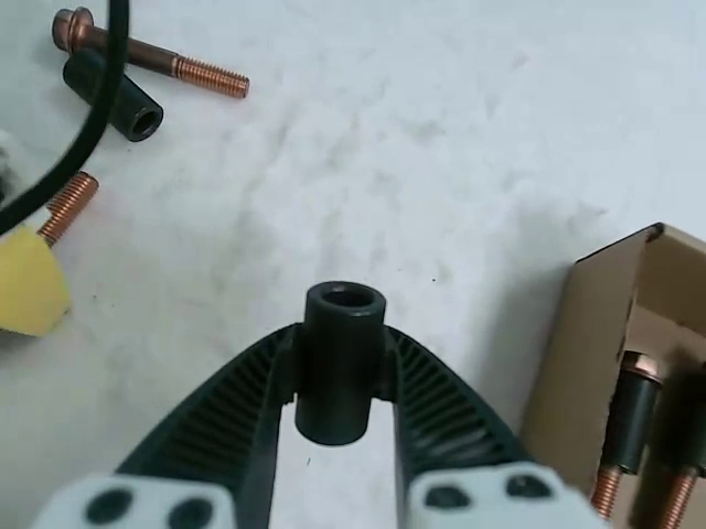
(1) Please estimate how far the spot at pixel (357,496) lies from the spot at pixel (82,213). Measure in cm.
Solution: 14.4 cm
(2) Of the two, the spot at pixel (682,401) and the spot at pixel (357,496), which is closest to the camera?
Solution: the spot at pixel (357,496)
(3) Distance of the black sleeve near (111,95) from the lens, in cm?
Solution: 18.6 cm
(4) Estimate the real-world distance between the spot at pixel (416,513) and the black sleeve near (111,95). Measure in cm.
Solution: 18.2 cm
